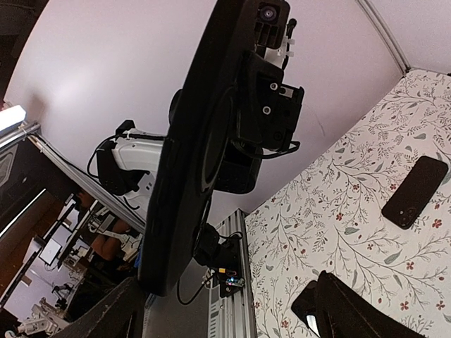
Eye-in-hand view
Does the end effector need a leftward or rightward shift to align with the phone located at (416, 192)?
In this image, the phone located at (416, 192) sits on the gripper's right.
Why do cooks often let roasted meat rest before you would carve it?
Resting helps the meat hold on to its juices when it is cut.
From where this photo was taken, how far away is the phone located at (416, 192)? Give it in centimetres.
The phone located at (416, 192) is at a depth of 32.7 cm.
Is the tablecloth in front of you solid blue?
No, it is whitish with a printed plant pattern.
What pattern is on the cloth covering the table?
Leafy sprigs with small reddish flowers
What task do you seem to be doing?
Handling phones on a table
